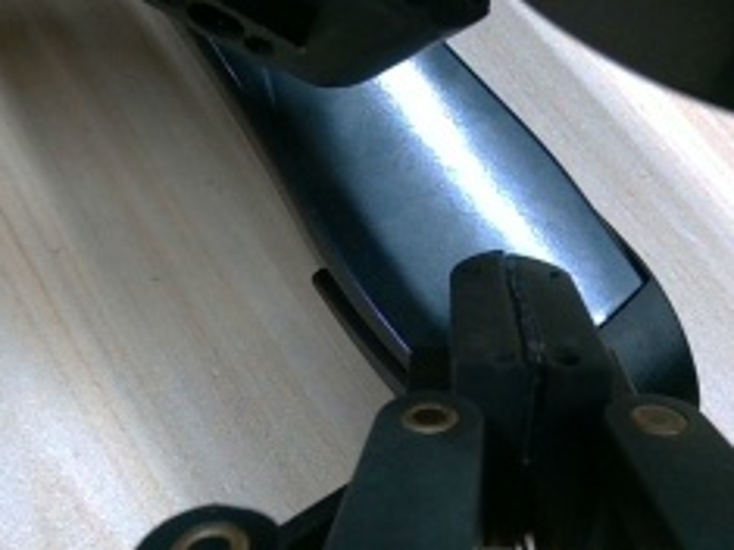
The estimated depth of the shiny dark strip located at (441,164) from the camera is 0.12 metres.
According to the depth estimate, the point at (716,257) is 0.14 metres from the camera.
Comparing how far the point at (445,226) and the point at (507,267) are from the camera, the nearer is the point at (507,267).
